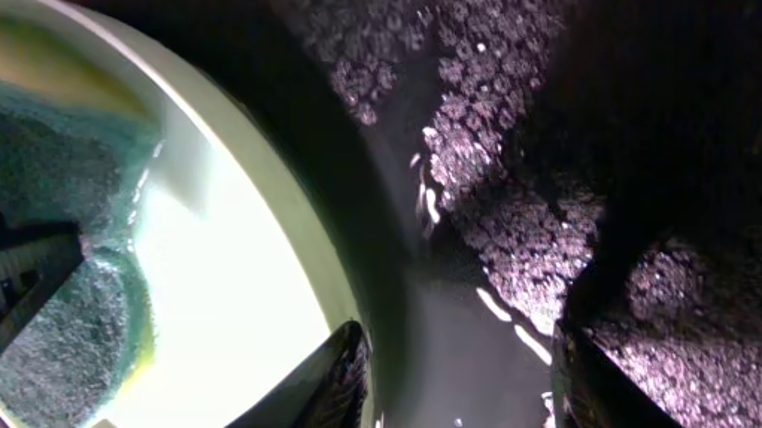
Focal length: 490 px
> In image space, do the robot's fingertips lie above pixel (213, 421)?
Yes.
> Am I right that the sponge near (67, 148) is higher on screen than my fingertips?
Yes.
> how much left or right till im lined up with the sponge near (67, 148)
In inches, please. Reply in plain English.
Compared with the fingertips, the sponge near (67, 148) sits off to the side by 3.6 in to the left.
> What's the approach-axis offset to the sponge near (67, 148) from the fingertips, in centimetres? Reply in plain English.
Looking down the gripper's axis, the fingertips are behind the sponge near (67, 148) by 3.6 cm.
